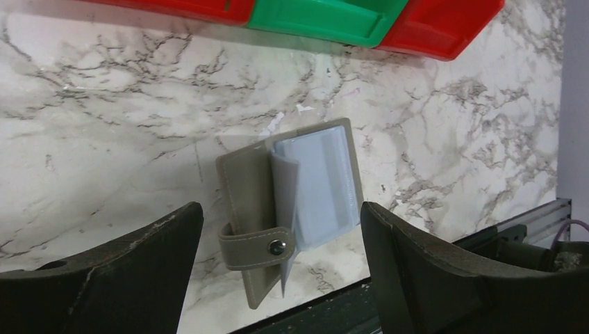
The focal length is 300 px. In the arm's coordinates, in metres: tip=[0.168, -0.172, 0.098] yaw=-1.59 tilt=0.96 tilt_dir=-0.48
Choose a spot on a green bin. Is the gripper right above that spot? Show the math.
Green bin: at (352, 22)
Where the gripper would land: (250, 199)
Offset right in the image ≈ 0.090 m
Offset up in the image ≈ 0.128 m
Image right, in the arm's axes = (cos(yaw), sin(yaw)) = (cos(-1.59), sin(-1.59)) = (-0.019, -1.000)
Image up, in the arm's axes = (-sin(yaw), cos(yaw)) = (1.000, -0.019)
Move = offset right * image right + offset up * image up = 0.090 * (-0.019, -1.000) + 0.128 * (1.000, -0.019) = (0.126, -0.092) m
New position = tip + move = (0.168, -0.172) + (0.126, -0.092) = (0.294, -0.264) m
Length of the move = sqrt(0.126^2 + (-0.092)^2) = 0.156 m
Lined up (within 0.02 m)? 0.156 >= 0.02, so no
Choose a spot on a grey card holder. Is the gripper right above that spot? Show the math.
Grey card holder: at (256, 240)
Where the gripper would land: (250, 199)
Offset right in the image ≈ -0.006 m
Offset up in the image ≈ -0.019 m
Image right, in the arm's axes = (cos(yaw), sin(yaw)) = (cos(-1.59), sin(-1.59)) = (-0.019, -1.000)
Image up, in the arm's axes = (-sin(yaw), cos(yaw)) = (1.000, -0.019)
Move = offset right * image right + offset up * image up = -0.006 * (-0.019, -1.000) + (-0.019) * (1.000, -0.019) = (-0.019, 0.006) m
New position = tip + move = (0.168, -0.172) + (-0.019, 0.006) = (0.149, -0.166) m
Length of the move = sqrt((-0.019)^2 + 0.006^2) = 0.01992 m
Lined up (within 0.02 m)? 0.01992 < 0.02, so yes
